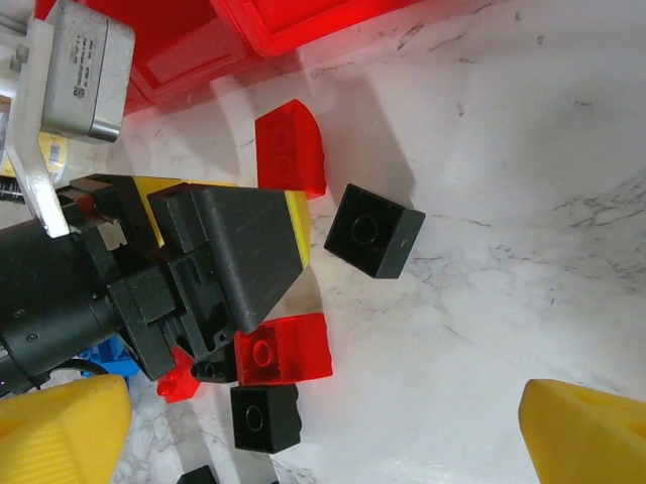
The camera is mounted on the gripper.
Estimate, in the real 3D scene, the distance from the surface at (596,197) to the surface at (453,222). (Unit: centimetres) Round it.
5 cm
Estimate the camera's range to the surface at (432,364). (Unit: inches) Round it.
7 in
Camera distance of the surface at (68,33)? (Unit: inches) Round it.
5 in
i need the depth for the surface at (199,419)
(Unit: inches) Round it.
11 in
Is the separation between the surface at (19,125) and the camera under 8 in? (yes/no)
yes
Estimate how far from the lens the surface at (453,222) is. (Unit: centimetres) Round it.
17 cm
